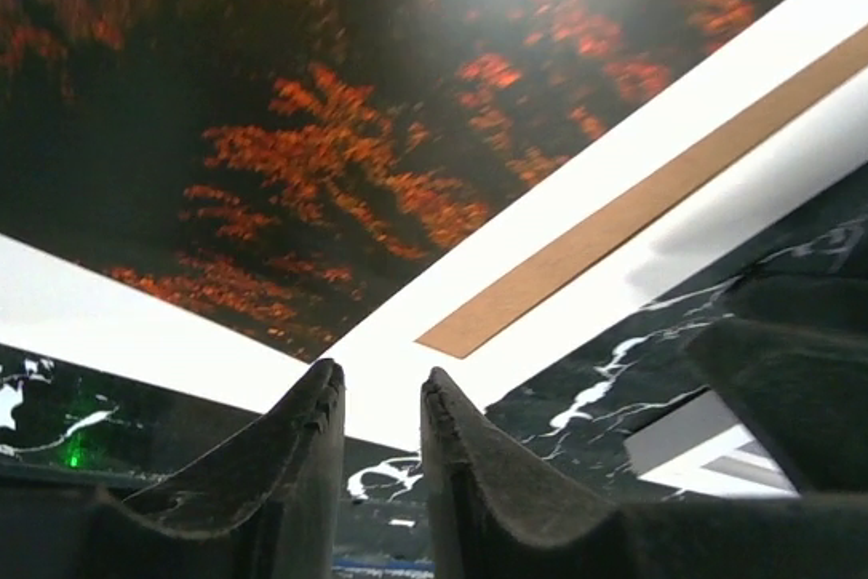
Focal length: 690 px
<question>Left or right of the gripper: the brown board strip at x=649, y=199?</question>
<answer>Right.</answer>
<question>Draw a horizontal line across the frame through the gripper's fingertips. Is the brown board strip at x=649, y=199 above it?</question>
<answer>Yes.</answer>
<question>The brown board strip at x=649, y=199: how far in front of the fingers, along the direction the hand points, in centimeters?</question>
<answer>2.9 centimeters.</answer>
